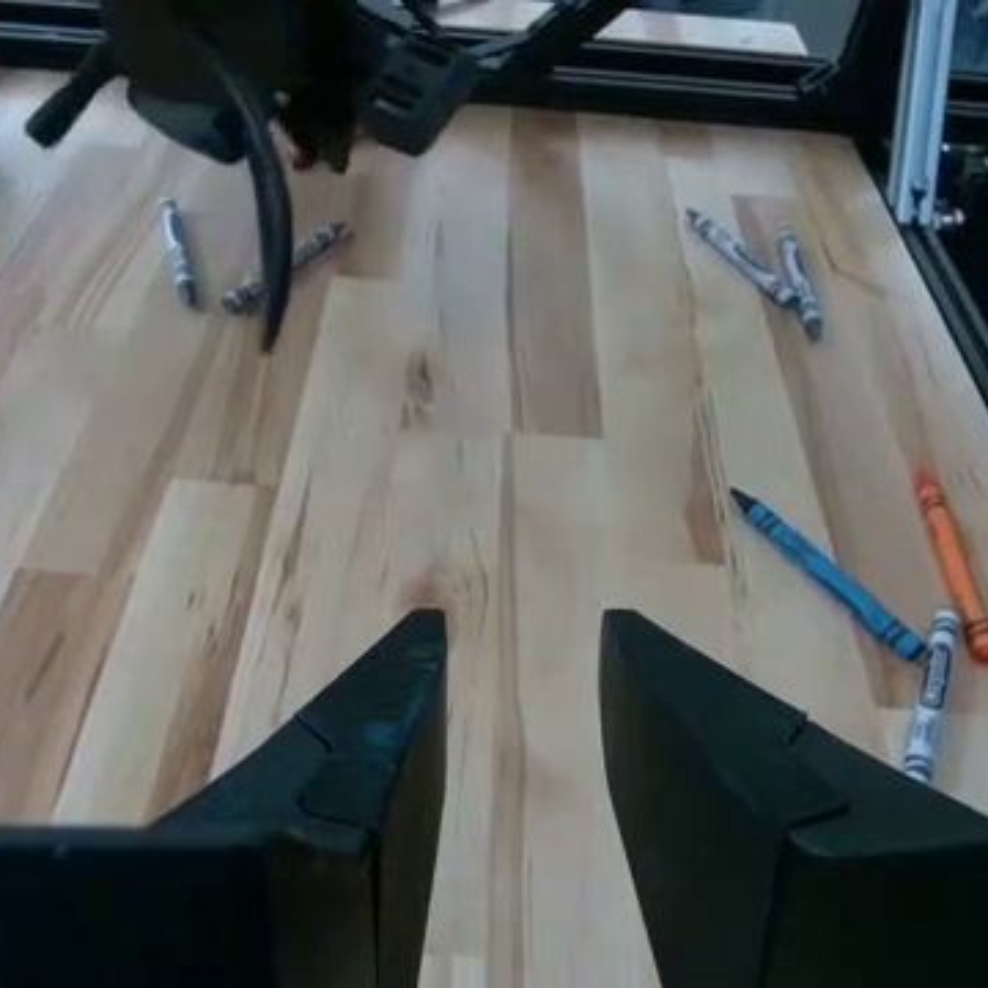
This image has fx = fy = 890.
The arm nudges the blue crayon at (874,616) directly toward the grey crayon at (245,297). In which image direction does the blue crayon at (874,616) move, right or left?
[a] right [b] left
b
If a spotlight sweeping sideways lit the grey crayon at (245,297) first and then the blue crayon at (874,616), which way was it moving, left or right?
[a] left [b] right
b
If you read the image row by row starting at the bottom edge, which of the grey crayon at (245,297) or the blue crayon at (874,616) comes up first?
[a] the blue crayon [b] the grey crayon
a
